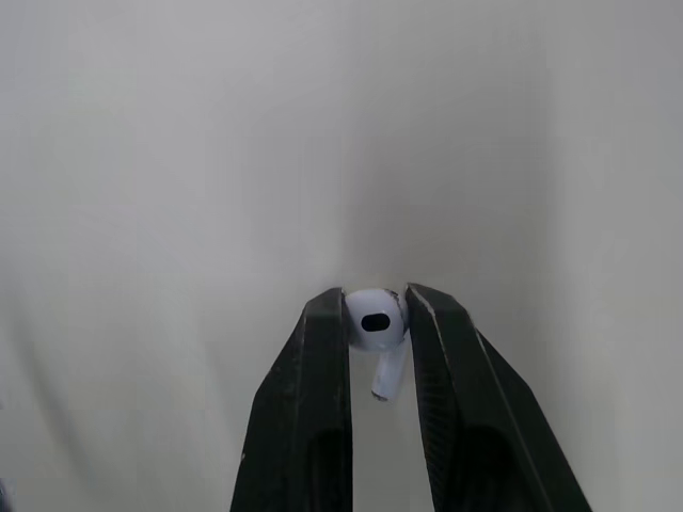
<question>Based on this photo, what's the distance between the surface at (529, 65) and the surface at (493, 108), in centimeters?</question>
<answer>1.2 cm.</answer>
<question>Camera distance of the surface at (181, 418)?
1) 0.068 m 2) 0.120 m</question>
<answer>2</answer>
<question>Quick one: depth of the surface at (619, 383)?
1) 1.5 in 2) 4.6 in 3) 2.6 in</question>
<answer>2</answer>
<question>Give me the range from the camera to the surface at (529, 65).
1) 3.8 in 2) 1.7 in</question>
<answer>1</answer>
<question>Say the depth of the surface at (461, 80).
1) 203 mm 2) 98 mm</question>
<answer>2</answer>
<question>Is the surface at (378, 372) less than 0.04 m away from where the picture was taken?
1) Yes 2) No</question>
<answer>2</answer>
